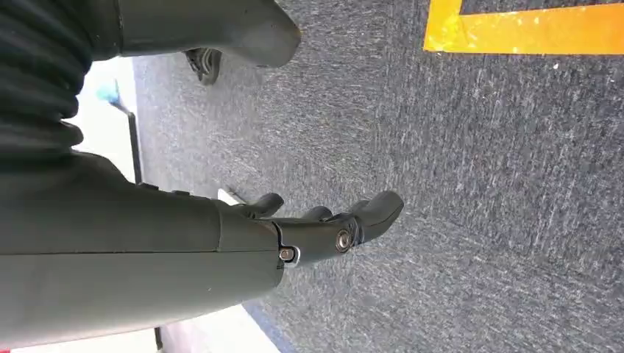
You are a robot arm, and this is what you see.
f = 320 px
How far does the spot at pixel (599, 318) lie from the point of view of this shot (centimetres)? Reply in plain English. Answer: The spot at pixel (599, 318) appears at a camera distance of 49.9 centimetres.
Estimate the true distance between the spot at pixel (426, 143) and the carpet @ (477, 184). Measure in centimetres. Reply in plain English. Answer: The Euclidean distance from the spot at pixel (426, 143) to the carpet @ (477, 184) measures 13.2 centimetres.
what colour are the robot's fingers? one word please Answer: black
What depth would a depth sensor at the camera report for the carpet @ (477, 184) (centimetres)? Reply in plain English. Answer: Measured from the camera, the carpet @ (477, 184) is 60.6 centimetres away.
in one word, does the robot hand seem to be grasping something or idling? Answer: idling
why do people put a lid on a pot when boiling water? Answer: it keeps the heat in so the water boils faster.
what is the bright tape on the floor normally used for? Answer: marking out areas
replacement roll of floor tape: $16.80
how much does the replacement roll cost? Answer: $16.80
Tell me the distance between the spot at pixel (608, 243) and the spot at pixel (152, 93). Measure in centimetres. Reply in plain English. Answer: The real-world distance between the spot at pixel (608, 243) and the spot at pixel (152, 93) is approximately 244.4 centimetres.
